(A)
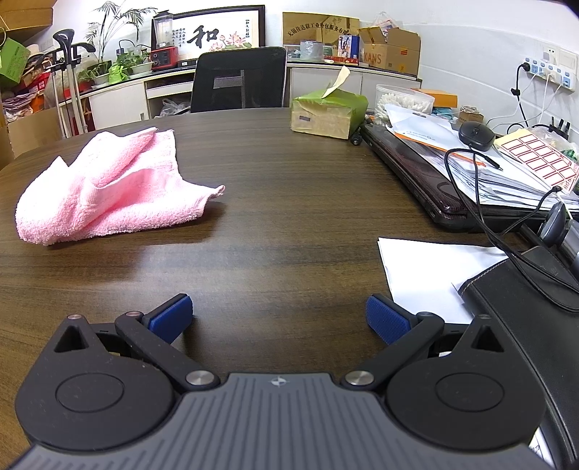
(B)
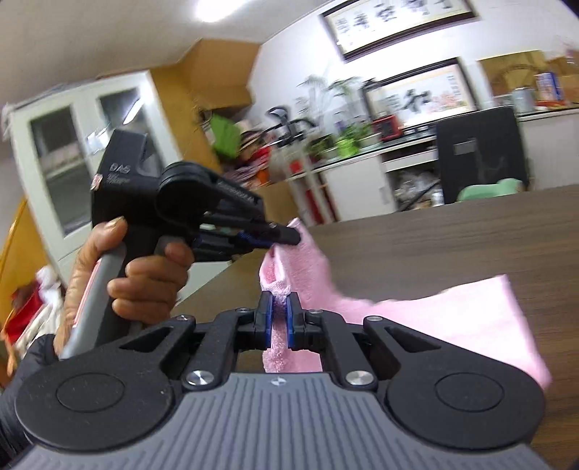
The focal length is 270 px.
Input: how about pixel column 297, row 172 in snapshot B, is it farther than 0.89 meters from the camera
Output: Yes
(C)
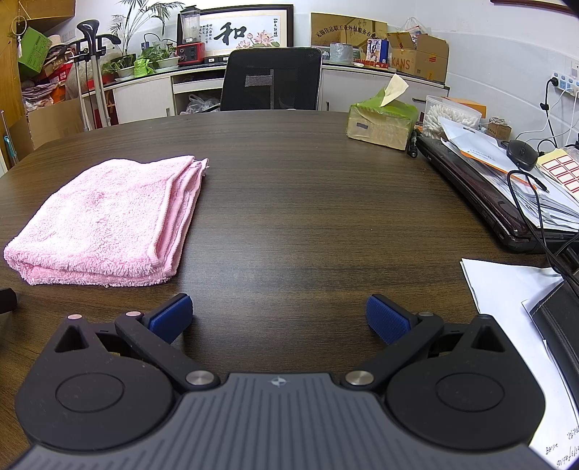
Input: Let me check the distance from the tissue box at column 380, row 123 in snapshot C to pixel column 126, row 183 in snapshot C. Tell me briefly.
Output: About 0.336 meters.
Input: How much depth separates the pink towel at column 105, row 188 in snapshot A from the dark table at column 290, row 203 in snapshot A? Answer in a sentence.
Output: The dark table at column 290, row 203 in snapshot A is 0.053 meters farther back.
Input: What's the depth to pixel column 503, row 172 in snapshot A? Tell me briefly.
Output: 0.225 meters from the camera.
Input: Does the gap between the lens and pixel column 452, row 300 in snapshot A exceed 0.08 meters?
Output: Yes
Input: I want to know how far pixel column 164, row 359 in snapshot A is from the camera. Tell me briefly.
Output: 0.062 meters from the camera.
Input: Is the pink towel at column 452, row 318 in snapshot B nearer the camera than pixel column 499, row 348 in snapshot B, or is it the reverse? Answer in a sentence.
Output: The nearer one is pixel column 499, row 348 in snapshot B.
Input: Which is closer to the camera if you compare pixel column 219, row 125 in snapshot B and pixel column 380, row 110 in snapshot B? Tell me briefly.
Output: Pixel column 380, row 110 in snapshot B, I think.
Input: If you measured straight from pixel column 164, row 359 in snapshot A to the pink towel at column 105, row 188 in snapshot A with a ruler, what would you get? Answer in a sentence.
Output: That's roughly 0.183 meters.
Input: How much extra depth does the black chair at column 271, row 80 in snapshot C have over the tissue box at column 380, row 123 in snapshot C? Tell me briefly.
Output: About 0.608 meters.
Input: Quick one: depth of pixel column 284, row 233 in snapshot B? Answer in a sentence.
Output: It's 0.244 meters away.
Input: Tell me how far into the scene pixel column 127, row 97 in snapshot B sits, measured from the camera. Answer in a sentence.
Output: I'd say 1.135 meters.
